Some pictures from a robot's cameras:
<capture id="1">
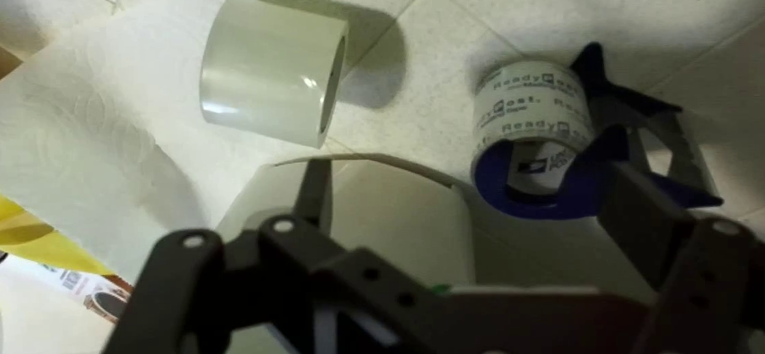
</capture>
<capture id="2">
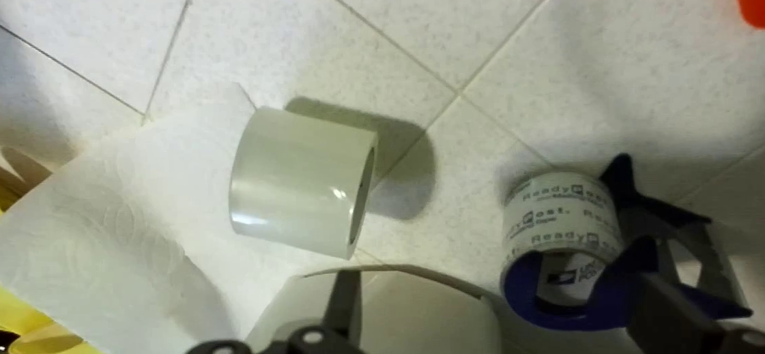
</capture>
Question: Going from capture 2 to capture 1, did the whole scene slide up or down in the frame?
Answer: up

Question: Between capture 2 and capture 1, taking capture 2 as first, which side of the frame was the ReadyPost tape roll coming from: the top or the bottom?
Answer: the bottom

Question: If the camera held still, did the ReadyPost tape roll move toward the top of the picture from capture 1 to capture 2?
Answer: no

